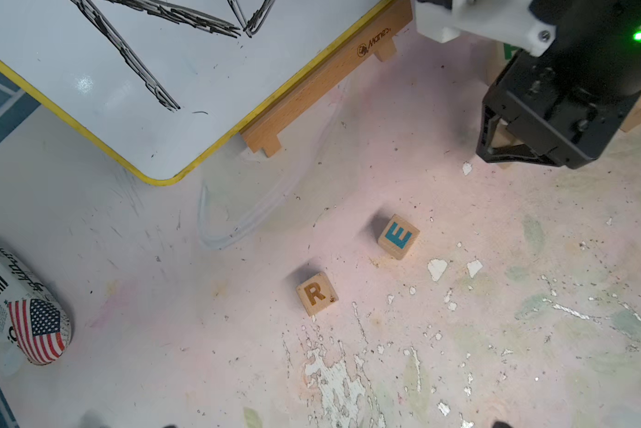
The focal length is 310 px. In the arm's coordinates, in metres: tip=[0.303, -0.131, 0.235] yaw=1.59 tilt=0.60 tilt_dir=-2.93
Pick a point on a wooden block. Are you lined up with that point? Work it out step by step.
Wooden block: at (317, 294)
Going straight down, the gripper lands at: (362, 332)
Gap right in the picture ≈ -0.041 m
Gap up in the picture ≈ 0.036 m
Picture right, in the arm's axes = (cos(yaw), sin(yaw)) = (cos(1.59), sin(1.59)) = (-0.019, 1.000)
Picture up, in the arm's axes = (-sin(yaw), cos(yaw)) = (-1.000, -0.019)
Move = gap right · picture right + gap up · picture up = -0.041 · (-0.019, 1.000) + 0.036 · (-1.000, -0.019) = (-0.035, -0.042) m
Target = tip + move = (0.303, -0.131) + (-0.035, -0.042) = (0.268, -0.173) m
Length of the move = √((-0.035)² + (-0.042)²) = 0.055 m
Lined up (within 0.02 m)? 0.055 ≥ 0.02, so no
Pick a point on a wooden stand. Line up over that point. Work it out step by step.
Wooden stand: at (369, 41)
Going straight down, the gripper lands at: (362, 332)
Gap right in the picture ≈ 0.012 m
Gap up in the picture ≈ 0.250 m
Picture right, in the arm's axes = (cos(yaw), sin(yaw)) = (cos(1.59), sin(1.59)) = (-0.019, 1.000)
Picture up, in the arm's axes = (-sin(yaw), cos(yaw)) = (-1.000, -0.019)
Move = gap right · picture right + gap up · picture up = 0.012 · (-0.019, 1.000) + 0.250 · (-1.000, -0.019) = (-0.250, 0.007) m
Target = tip + move = (0.303, -0.131) + (-0.250, 0.007) = (0.053, -0.124) m
Length of the move = √((-0.250)² + 0.007²) = 0.250 m
Lined up already (within 0.02 m)? 0.250 ≥ 0.02, so no
